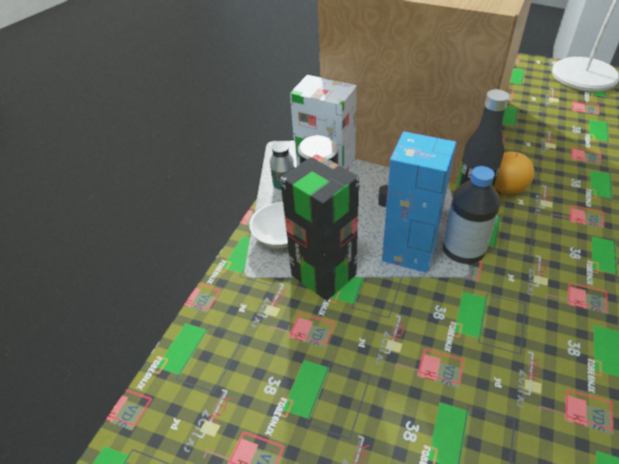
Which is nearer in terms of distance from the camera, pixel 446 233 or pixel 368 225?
pixel 446 233

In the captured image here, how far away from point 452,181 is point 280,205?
32.7 cm

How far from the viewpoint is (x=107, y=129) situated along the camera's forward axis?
2.21 m

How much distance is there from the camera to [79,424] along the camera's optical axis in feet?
4.16

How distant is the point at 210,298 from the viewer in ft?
2.48

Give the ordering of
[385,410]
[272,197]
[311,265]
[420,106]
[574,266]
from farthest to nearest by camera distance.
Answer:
1. [272,197]
2. [420,106]
3. [574,266]
4. [311,265]
5. [385,410]

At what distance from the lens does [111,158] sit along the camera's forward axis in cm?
205.4

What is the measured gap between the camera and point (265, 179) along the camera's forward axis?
94.8 cm

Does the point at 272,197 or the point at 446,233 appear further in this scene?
the point at 272,197

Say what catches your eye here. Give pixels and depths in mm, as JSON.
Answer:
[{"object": "box", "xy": [416, 199], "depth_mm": 673}, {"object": "bottle", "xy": [280, 163], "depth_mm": 861}]

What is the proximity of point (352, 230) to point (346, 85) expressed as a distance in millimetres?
309

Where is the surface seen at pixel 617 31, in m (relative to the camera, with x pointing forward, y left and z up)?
(1.852, -1.186, 0.773)

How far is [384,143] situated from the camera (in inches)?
36.35

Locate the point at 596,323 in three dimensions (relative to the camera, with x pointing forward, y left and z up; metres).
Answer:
(0.688, -0.409, -0.131)

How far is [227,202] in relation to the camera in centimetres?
183.0

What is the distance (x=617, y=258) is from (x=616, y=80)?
0.57 m

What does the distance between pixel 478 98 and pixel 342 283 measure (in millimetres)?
368

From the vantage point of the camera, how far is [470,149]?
74.8 centimetres
